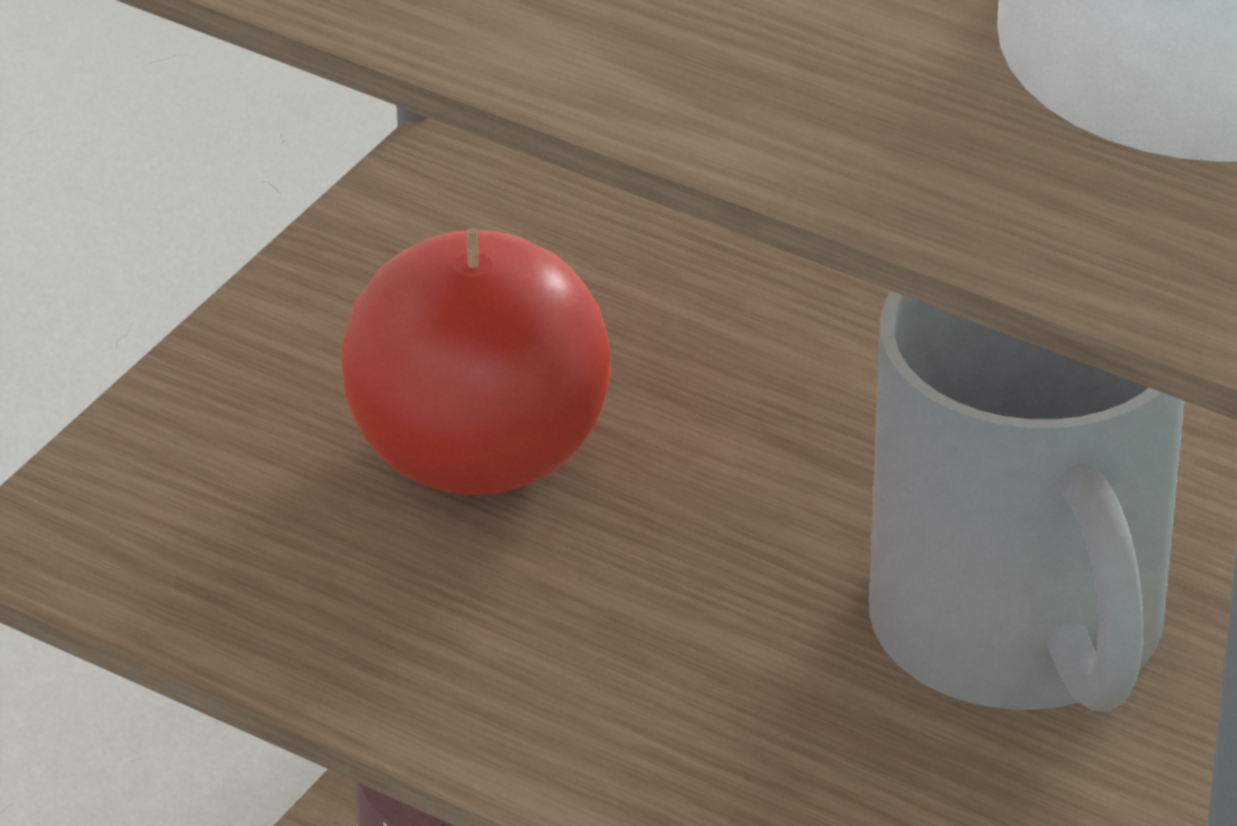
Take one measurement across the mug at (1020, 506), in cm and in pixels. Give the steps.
Actual span ≈ 6.9 cm
Opposite edges: (872, 493), (1173, 520)
Span in the image = √((1173 - 872)² + (520 - 493)²) = 302 px
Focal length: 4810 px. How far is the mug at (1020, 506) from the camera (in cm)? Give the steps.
Distance from the camera = focal length × actual span / span in the image = 4810 × 6.9 / 302 = 109.9 cm
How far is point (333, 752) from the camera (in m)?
1.110
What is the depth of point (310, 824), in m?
1.376
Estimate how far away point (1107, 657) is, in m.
1.063
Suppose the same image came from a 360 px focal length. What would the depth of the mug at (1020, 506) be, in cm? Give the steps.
Distance from the camera = focal length × actual span / span in the image = 360 × 6.9 / 302 = 8.2 cm
